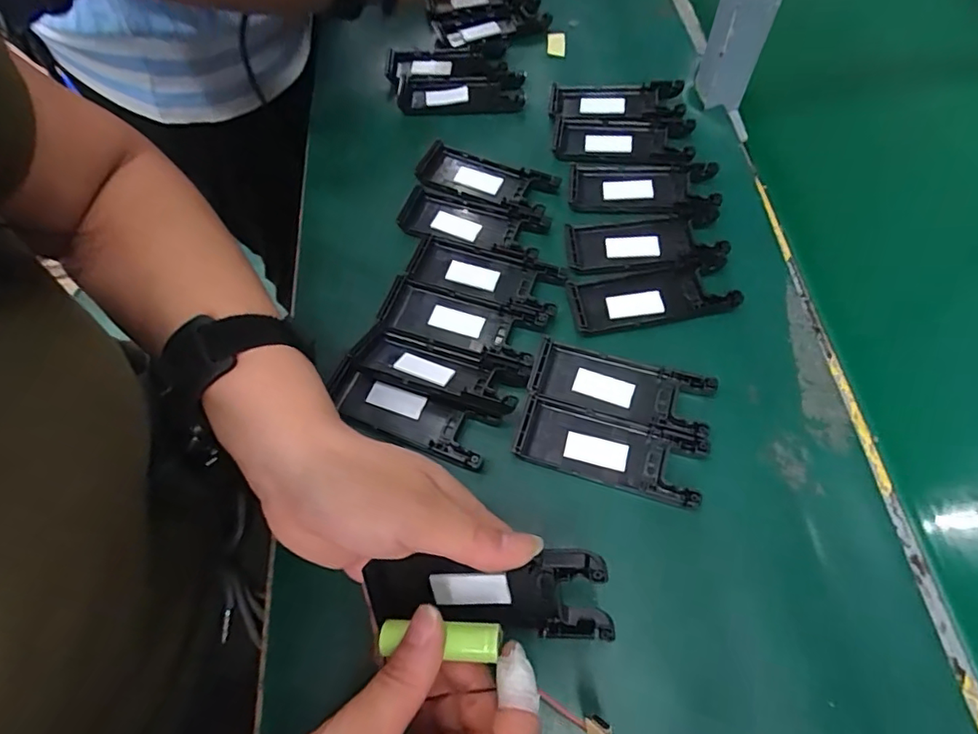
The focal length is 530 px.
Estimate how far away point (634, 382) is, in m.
0.314
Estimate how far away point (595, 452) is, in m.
0.298
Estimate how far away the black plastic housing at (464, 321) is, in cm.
34.3
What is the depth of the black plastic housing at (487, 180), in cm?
39.6
